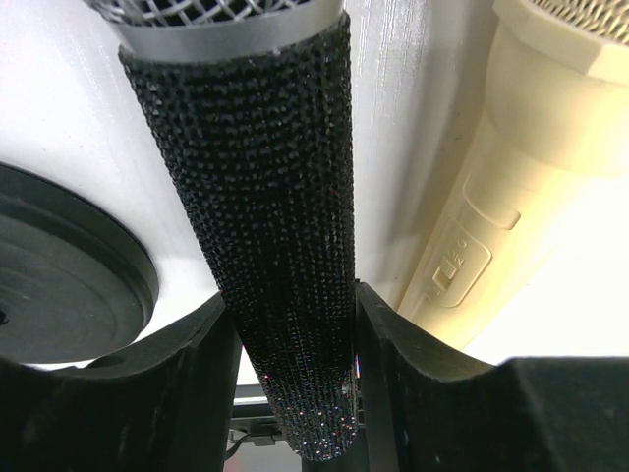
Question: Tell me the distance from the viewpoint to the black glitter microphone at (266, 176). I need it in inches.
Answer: around 2.8 inches

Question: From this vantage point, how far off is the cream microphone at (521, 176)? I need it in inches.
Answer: around 3.5 inches

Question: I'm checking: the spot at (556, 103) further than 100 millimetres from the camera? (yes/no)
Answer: no

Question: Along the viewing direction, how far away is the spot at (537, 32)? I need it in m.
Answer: around 0.066 metres

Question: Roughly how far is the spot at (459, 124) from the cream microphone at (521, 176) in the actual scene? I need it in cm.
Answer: around 3.2 centimetres

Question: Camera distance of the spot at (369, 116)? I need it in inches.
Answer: around 4.3 inches

